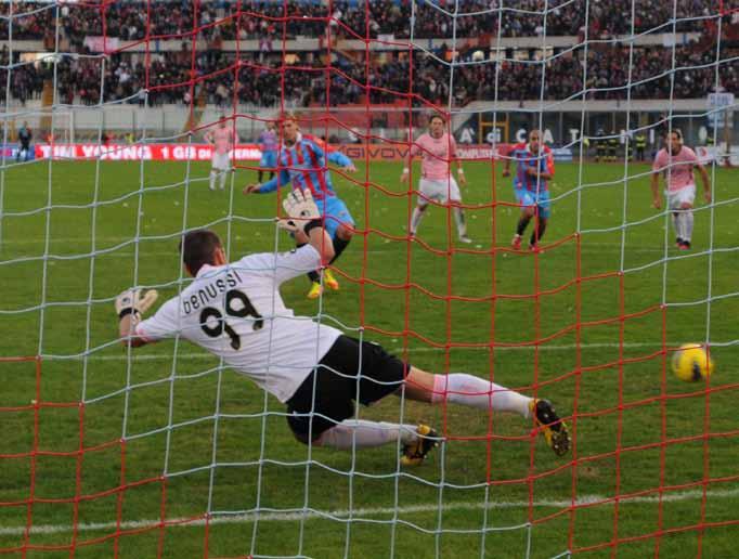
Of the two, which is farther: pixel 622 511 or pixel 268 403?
pixel 268 403

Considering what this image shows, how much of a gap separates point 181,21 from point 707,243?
3101 cm

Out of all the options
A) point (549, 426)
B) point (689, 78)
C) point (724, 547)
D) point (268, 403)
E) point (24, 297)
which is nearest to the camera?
point (724, 547)

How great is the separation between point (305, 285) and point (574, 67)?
20.5 metres

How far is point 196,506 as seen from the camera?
561 cm

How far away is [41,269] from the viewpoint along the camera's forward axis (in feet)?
43.6

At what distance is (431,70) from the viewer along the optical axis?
102 ft

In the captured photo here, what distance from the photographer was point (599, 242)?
54.0 ft

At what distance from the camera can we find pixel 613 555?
5.02 m

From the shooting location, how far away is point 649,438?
6.70m

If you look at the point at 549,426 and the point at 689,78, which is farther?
the point at 689,78

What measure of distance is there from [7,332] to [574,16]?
3149 centimetres

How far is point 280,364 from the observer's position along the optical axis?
558cm

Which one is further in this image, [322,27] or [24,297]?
[322,27]

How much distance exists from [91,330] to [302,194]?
4928 mm

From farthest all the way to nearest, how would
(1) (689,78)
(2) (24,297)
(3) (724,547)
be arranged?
(1) (689,78), (2) (24,297), (3) (724,547)

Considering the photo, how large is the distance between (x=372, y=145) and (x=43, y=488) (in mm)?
36525

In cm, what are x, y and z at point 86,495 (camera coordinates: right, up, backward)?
(-155, -119, -573)

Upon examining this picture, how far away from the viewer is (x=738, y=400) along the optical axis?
756cm

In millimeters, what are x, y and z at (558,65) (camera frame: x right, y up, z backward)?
(5933, 6715, -32812)

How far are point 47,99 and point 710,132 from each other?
26.8m

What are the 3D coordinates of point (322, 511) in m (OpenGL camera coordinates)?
(-0.25, -1.22, -5.50)

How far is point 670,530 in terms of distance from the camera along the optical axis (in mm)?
5227
